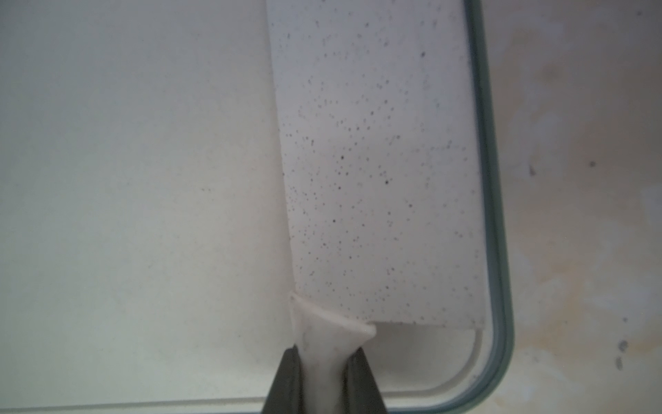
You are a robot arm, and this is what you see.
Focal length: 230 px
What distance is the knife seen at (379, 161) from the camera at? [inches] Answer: approx. 3.5 inches
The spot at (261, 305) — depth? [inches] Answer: approx. 4.4 inches
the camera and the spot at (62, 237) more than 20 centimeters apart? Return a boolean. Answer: false
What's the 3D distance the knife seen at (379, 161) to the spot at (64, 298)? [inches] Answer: approx. 7.0 inches
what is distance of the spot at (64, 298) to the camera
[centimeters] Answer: approx. 12.6 centimeters
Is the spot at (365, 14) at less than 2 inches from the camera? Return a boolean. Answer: false
